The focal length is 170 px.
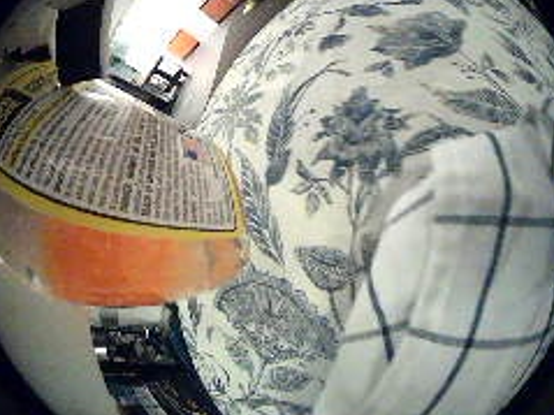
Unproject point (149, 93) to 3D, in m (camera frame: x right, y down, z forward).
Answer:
(-2.577, -2.186, 2.510)

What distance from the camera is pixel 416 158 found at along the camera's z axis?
90mm

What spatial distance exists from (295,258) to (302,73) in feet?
0.602

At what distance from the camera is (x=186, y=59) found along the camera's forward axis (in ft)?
9.190

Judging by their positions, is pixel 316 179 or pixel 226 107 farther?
pixel 226 107

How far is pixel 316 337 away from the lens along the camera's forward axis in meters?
0.110

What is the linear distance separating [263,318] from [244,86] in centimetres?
27.5

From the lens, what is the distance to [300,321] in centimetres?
11.9

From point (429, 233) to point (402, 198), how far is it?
0.087 feet

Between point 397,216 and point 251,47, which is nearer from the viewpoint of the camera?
point 397,216

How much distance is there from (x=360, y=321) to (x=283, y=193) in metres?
0.106

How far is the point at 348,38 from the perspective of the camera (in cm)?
12.4

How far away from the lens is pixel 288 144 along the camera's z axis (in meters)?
0.151

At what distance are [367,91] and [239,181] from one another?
0.148 meters

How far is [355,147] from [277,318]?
14.6 cm

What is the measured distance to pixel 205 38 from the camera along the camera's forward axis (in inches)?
104.93

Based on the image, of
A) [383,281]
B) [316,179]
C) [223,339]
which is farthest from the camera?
[223,339]

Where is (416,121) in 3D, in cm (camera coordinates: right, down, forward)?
(9.7, -5.6, 9.0)

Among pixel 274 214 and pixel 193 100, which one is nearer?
pixel 274 214

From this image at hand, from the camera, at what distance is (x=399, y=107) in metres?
0.097

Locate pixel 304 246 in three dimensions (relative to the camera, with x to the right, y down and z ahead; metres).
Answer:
(0.021, 0.029, 0.128)

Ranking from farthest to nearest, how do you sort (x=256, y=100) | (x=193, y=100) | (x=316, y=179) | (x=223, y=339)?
(x=193, y=100), (x=256, y=100), (x=223, y=339), (x=316, y=179)

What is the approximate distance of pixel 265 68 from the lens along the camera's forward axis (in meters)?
0.189
